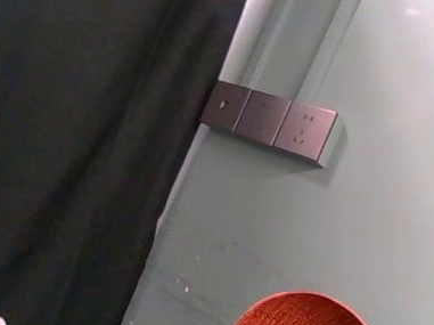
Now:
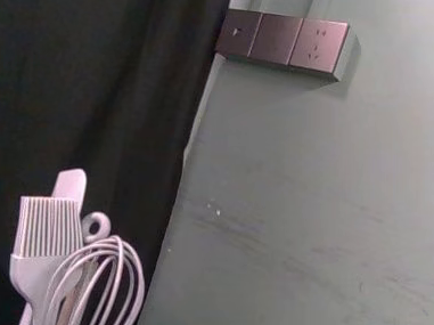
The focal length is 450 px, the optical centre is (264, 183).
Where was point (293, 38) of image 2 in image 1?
[280, 119]
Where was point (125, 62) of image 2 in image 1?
[105, 126]
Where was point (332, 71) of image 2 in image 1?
[316, 158]
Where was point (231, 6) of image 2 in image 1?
[221, 78]
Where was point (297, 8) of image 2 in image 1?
[286, 90]
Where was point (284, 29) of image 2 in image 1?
[271, 109]
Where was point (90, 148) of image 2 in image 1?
[57, 213]
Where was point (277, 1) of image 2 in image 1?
[266, 80]
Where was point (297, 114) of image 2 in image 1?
[278, 197]
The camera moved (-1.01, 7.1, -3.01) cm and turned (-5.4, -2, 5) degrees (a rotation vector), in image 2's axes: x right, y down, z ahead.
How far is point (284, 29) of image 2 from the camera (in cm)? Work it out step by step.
In image 1: (271, 109)
Lens distortion: small
Without the rotation = (271, 109) rotated by (5.4, 2, -5) degrees = (279, 64)
Parallax in y = 64 − 29 = 35 px
Pixels from centre = 64 − 183 = -119 px
Depth = (focal length × move down − pixels from centre × move ahead) / parallax = (450 × 7.1 − (-119) × (-3.01)) / 35 = (3195 − 358.19) / 35 = 2836.81 / 35 = 81.1 cm
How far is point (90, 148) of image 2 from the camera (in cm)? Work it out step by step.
In image 1: (57, 213)
Lens distortion: small
Without the rotation = (57, 213) rotated by (5.4, 2, -5) degrees = (78, 187)
Parallax in y = 187 − 148 = 39 px
Pixels from centre = 187 − 183 = 4 px
Depth = (focal length × move down − pixels from centre × move ahead) / parallax = (450 × 7.1 − 4 × (-3.01)) / 39 = (3195 − (-12.04)) / 39 = 3207.04 / 39 = 82.2 cm
